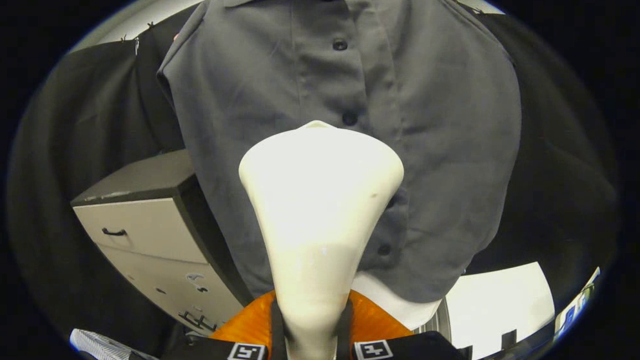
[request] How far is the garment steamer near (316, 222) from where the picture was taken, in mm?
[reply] Approximately 107mm
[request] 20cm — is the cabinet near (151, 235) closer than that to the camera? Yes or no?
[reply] No
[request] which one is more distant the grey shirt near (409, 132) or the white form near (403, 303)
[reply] The white form
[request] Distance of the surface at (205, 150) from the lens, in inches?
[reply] Approximately 9in
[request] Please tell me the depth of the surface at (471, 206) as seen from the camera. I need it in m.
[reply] Approximately 0.21m
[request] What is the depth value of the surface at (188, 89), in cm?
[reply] Approximately 19cm
